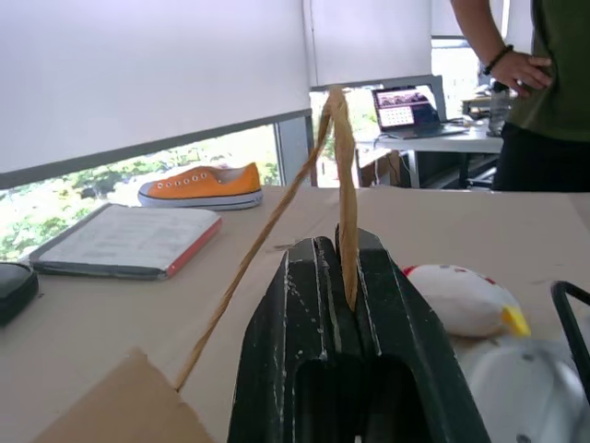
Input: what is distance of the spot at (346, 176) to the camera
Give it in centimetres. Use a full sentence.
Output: From the viewpoint of this photo, the spot at (346, 176) is 7.2 cm away.
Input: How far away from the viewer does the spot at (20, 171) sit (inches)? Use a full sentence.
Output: The distance from the camera to the spot at (20, 171) is 27.3 in.
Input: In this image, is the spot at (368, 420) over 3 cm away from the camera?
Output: Yes.
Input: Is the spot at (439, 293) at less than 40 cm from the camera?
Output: Yes.
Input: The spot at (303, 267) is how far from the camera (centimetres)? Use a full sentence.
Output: Looking through the camera, the spot at (303, 267) is about 7.3 cm away.
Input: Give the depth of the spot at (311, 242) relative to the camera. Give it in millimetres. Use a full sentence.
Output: Along the camera's viewing axis, the spot at (311, 242) is 82 mm out.
